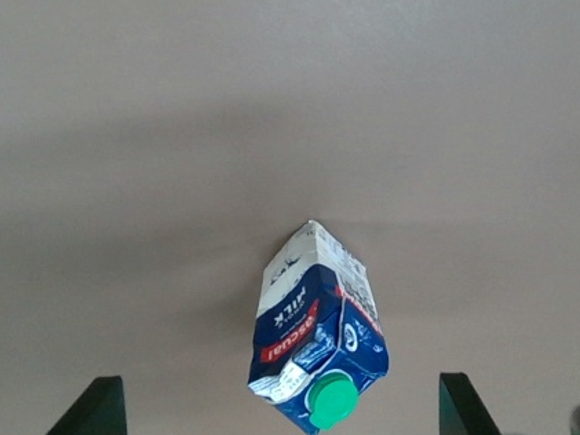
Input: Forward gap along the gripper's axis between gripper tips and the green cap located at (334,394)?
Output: 6.3 inches
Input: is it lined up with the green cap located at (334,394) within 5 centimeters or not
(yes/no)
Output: no
